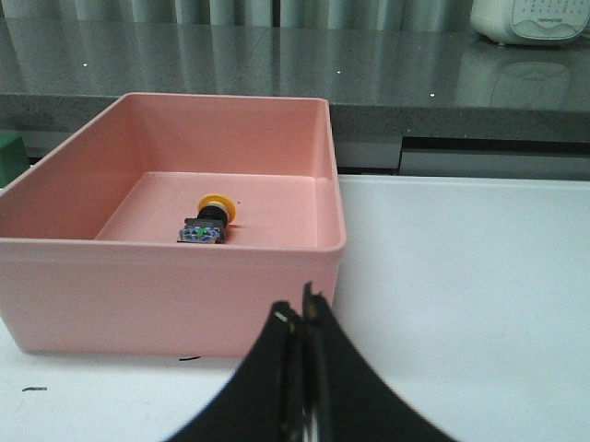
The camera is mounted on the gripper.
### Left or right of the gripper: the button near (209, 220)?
Left

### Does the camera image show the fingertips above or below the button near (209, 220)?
Below

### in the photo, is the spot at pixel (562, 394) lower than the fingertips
Yes

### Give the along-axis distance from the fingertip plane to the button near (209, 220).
11.4 inches

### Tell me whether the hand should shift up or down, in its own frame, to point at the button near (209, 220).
Down

